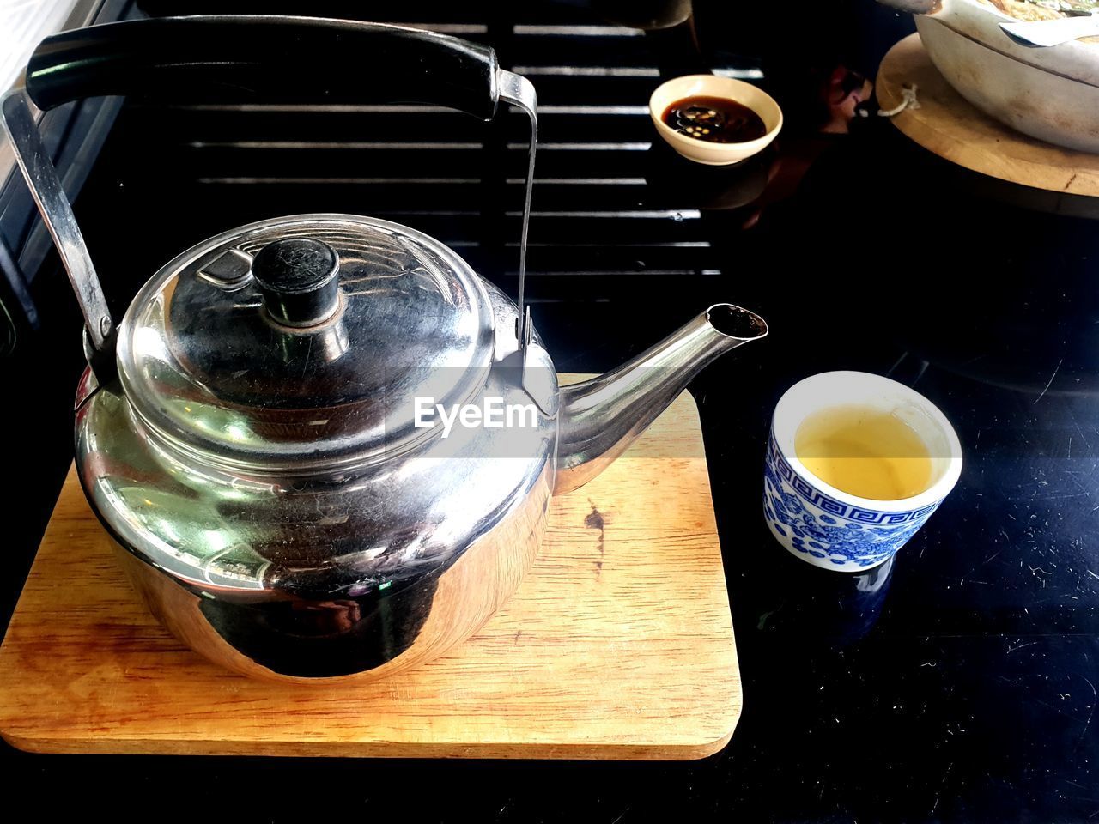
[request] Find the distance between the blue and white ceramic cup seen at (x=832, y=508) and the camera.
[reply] 46.4cm
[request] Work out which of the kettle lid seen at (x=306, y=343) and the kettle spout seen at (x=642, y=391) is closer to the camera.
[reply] The kettle lid
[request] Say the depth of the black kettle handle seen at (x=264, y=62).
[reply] 37.6cm
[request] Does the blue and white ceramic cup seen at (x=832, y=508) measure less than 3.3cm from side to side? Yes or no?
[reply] No
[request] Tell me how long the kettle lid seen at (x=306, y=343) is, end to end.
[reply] 11.8cm
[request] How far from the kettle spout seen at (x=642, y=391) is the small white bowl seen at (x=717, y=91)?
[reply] 28.0cm
